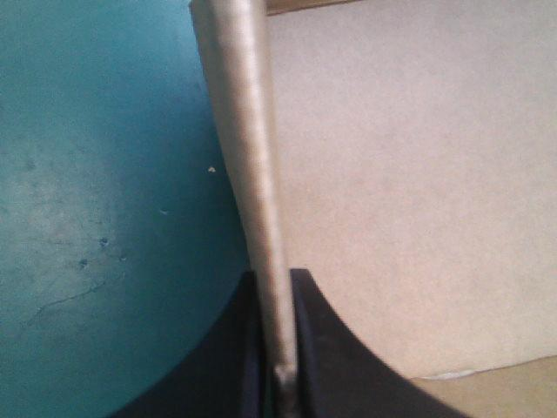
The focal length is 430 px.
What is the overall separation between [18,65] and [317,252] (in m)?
0.150

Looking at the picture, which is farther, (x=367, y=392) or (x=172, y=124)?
(x=172, y=124)

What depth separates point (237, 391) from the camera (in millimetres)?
64

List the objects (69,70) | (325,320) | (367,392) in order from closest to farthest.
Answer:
(367,392), (325,320), (69,70)

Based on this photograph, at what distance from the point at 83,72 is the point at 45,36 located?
20mm

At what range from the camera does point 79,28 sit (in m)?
0.181

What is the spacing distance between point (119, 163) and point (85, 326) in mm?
80

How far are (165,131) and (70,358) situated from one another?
118 millimetres

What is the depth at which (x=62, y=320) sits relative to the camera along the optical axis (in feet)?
0.667

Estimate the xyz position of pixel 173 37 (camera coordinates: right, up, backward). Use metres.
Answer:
(-0.043, 0.064, -0.184)

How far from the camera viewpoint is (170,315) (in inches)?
8.08

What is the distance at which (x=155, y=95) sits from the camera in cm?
18.8

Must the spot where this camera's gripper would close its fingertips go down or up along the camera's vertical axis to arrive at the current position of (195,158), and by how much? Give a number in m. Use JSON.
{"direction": "up", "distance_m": 0.044}

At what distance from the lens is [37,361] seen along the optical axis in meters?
0.206

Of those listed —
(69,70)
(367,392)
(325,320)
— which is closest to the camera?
(367,392)

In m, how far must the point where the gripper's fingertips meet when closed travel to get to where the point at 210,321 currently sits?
0.099

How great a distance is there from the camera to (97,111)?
0.616 feet

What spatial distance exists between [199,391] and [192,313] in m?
0.147

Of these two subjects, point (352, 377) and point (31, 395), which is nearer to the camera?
point (352, 377)

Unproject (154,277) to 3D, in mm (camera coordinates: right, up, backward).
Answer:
(-56, -42, -202)

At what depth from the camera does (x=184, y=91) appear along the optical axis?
18.8 centimetres

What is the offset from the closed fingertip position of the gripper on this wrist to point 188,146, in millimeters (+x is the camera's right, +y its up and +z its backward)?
(-40, 50, -72)

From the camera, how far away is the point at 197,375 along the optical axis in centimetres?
6.9

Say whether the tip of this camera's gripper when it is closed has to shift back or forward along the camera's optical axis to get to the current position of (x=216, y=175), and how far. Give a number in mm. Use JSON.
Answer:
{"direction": "forward", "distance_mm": 75}

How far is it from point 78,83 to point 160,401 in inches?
6.26

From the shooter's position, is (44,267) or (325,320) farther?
(44,267)

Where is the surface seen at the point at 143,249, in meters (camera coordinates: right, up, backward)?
(-0.061, -0.029, -0.200)
